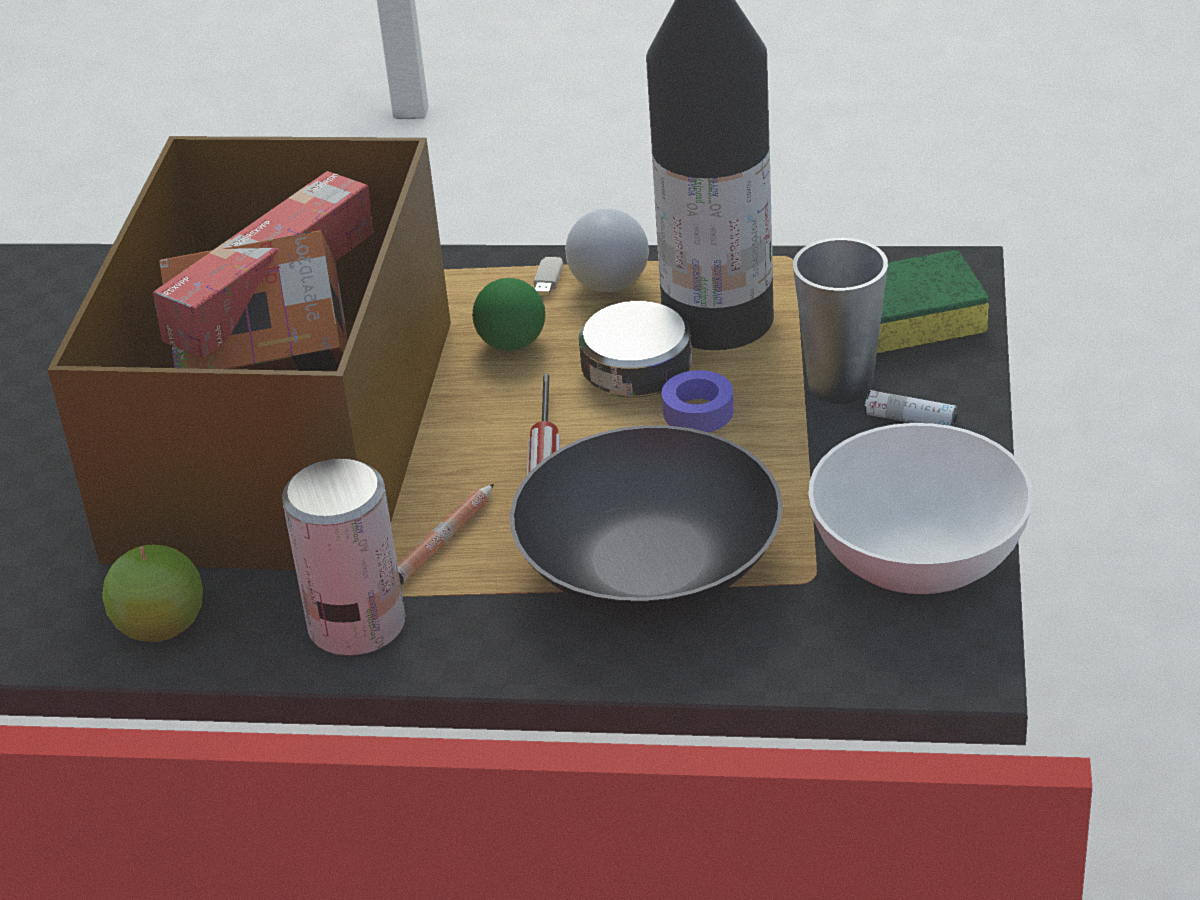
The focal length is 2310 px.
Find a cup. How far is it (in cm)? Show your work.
Pixel: (840, 315)
Opposite edges: (840, 238), (840, 403)
Apparent size = 403 - 238 = 165 px
Actual size ≈ 12.2 cm
Depth = focal length * actual size / apparent size = 2310 * 12.2 / 165 = 170.8 cm
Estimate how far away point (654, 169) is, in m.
1.719
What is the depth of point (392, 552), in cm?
151.3
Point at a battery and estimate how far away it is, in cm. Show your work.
Pixel: (909, 409)
Opposite edges: (866, 402), (956, 418)
Apparent size = sqrt((956 - 866)^2 + (418 - 402)^2) = 91 px
Actual size ≈ 6.7 cm
Depth = focal length * actual size / apparent size = 2310 * 6.7 / 91 = 170.1 cm
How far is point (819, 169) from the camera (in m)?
3.119
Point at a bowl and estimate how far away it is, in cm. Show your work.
Pixel: (920, 505)
Opposite edges: (811, 508), (1030, 508)
Apparent size = 1030 - 811 = 219 px
Actual size ≈ 14.6 cm
Depth = focal length * actual size / apparent size = 2310 * 14.6 / 219 = 154.0 cm
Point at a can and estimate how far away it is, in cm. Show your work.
Pixel: (344, 556)
Opposite edges: (328, 460), (360, 654)
Apparent size = sqrt((360 - 328)^2 + (654 - 460)^2) = 197 px
Actual size ≈ 13.2 cm
Depth = focal length * actual size / apparent size = 2310 * 13.2 / 197 = 154.8 cm
